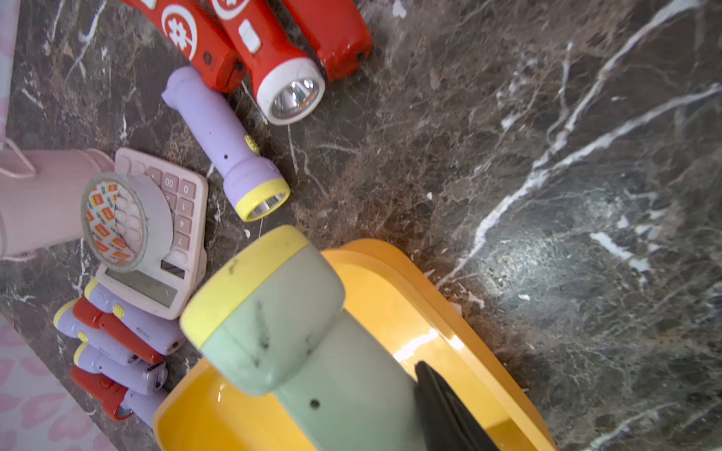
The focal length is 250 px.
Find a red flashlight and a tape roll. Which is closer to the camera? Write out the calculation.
Red flashlight: pixel (289, 85), depth ≈ 17.1 cm
Tape roll: pixel (126, 220), depth ≈ 23.9 cm
Comparison: 17.1 < 23.9
Closer: red flashlight
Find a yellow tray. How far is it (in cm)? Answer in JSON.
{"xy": [207, 417], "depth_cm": 27.8}
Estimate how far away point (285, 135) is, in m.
0.225
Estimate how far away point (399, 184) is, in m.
0.203
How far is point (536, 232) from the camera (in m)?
0.182
